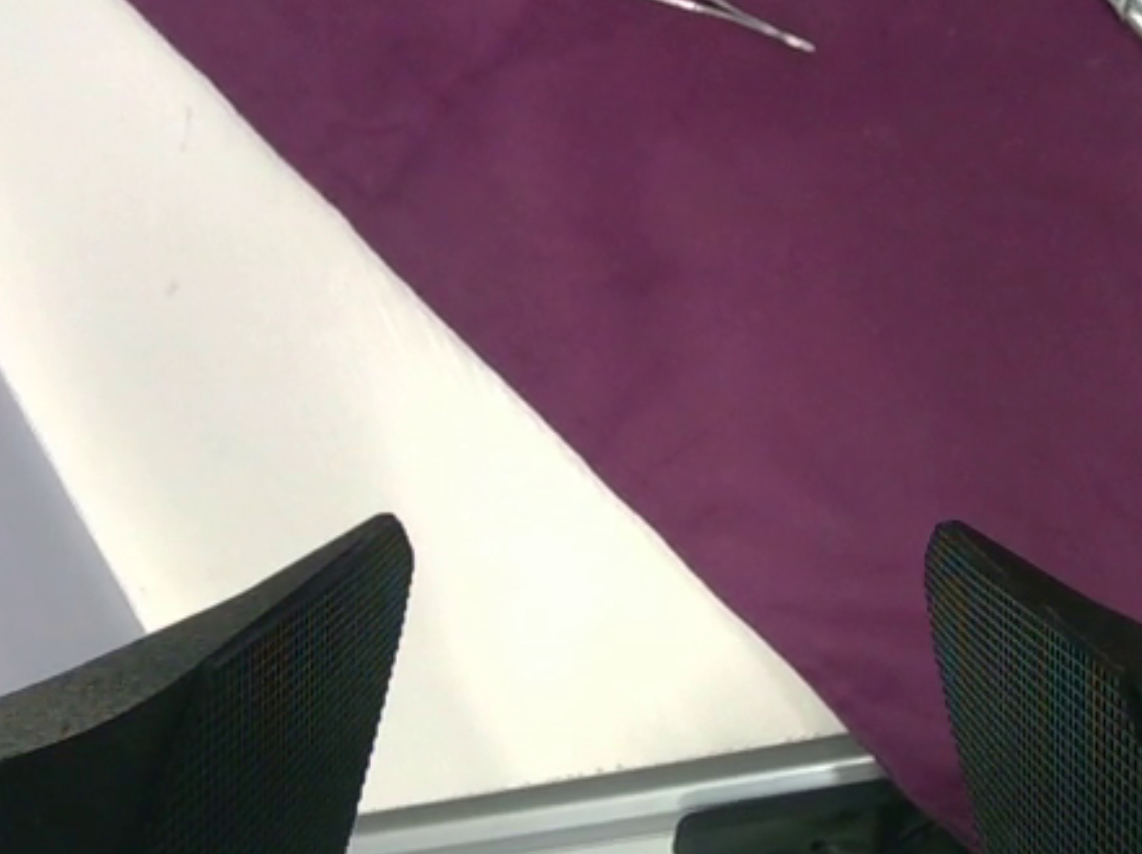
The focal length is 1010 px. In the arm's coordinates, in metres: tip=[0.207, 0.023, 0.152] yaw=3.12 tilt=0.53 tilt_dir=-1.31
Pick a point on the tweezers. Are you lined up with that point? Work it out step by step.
Tweezers: pixel (710, 3)
Where the gripper would land: (751, 299)
Offset right in the picture: about -0.013 m
Offset up in the picture: about 0.077 m
Picture right, in the arm's axes = (cos(yaw), sin(yaw)) = (cos(3.12), sin(3.12)) = (-1.000, 0.022)
Picture up, in the arm's axes = (-sin(yaw), cos(yaw)) = (-0.022, -1.000)
Move = offset right * picture right + offset up * picture up = -0.013 * (-1.000, 0.022) + 0.077 * (-0.022, -1.000) = (0.011, -0.077) m
Target = tip + move = (0.207, 0.023) + (0.011, -0.077) = (0.218, -0.054) m
Distance to move = sqrt(0.011^2 + (-0.077)^2) = 0.078 m
Lined up (within 0.02 m)? 0.078 >= 0.02, so no
